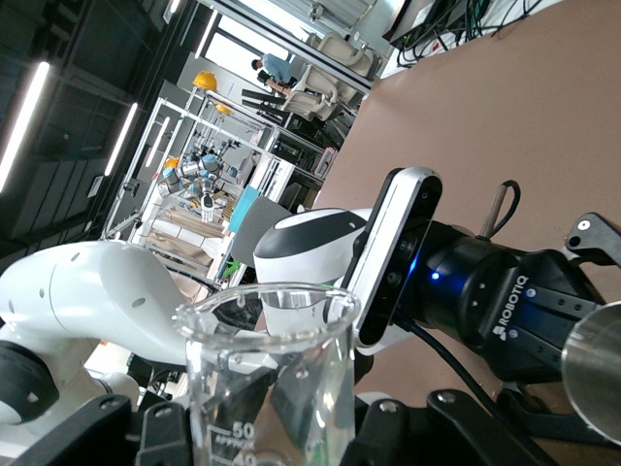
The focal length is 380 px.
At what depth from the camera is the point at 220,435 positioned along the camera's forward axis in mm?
93

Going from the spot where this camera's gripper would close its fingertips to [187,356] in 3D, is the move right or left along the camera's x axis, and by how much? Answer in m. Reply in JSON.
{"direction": "left", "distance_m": 0.022}

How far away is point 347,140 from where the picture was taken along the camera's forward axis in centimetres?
127.6

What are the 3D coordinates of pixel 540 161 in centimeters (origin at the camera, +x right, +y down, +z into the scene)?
(26.9, -8.6, 43.8)

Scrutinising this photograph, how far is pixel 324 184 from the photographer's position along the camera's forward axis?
1.319m

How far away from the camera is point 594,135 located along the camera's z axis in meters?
0.386

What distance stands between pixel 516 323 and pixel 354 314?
127mm

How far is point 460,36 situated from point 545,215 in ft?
1.853

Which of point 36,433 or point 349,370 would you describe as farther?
point 36,433

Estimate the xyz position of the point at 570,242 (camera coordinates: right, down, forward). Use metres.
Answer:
(0.131, 0.004, 0.190)

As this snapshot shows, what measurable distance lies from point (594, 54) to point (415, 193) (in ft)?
1.348

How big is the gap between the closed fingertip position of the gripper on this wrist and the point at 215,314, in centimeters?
5.4

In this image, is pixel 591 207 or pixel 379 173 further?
pixel 379 173

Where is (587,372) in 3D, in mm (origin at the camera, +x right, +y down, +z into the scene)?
(87, 44, 118)

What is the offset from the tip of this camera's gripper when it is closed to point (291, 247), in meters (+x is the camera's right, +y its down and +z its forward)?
(-0.005, -0.050, 0.119)

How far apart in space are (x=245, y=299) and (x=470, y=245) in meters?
0.138

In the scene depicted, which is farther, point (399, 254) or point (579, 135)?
point (579, 135)

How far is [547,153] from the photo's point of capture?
1.424 ft

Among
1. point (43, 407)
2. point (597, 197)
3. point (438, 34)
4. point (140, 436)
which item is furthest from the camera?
point (438, 34)

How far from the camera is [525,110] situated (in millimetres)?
502

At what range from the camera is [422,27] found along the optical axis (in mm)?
936

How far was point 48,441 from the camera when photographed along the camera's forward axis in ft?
0.283

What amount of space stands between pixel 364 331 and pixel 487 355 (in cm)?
6.7

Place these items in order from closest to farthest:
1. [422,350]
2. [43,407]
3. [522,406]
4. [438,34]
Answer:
[522,406] → [43,407] → [422,350] → [438,34]

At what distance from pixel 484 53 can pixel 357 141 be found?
0.533m

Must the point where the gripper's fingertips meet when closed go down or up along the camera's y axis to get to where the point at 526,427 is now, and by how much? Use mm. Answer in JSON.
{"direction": "down", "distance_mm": 31}

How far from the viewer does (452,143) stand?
0.643 m
